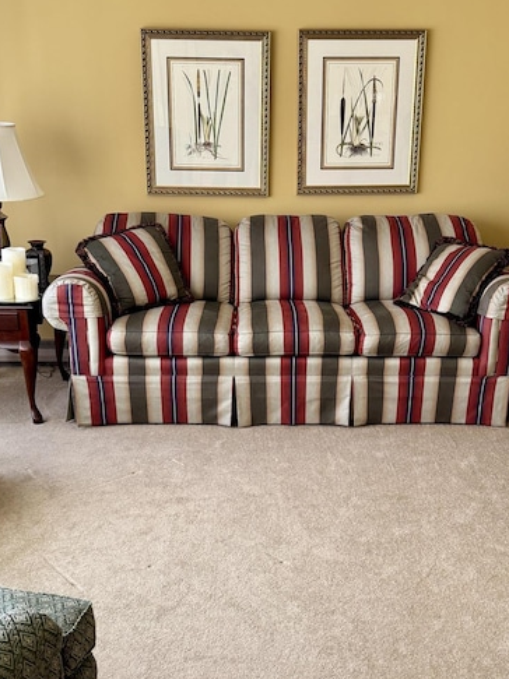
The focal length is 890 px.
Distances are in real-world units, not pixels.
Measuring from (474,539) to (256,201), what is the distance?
2363mm

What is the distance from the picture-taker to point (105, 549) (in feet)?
9.92

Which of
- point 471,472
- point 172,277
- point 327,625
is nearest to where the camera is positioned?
point 327,625

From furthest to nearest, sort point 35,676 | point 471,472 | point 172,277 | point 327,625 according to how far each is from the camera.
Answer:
point 172,277, point 471,472, point 327,625, point 35,676

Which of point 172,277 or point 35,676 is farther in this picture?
point 172,277

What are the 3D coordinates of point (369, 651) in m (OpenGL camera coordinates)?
(0.33, -0.90, -2.49)

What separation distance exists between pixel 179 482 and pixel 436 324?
1.39 meters

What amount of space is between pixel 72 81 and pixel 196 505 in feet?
8.00

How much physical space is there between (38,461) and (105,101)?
1976mm

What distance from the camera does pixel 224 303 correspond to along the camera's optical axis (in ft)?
14.5

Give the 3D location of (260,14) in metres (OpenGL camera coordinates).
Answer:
(0.03, 1.62, -4.57)

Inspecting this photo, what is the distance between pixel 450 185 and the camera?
15.8ft

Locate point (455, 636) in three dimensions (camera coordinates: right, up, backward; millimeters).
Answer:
(591, -875, -2557)

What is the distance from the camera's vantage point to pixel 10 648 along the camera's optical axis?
1.61m

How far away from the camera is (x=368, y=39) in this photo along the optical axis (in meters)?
4.58

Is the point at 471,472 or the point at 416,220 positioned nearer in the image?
the point at 471,472

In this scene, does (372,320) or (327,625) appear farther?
(372,320)

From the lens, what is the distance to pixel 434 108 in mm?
4680

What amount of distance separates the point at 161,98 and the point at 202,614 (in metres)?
2.87

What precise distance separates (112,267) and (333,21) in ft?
5.56

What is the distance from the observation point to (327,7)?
457 centimetres

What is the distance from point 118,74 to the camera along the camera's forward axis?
4638 millimetres

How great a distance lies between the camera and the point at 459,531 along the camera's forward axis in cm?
315
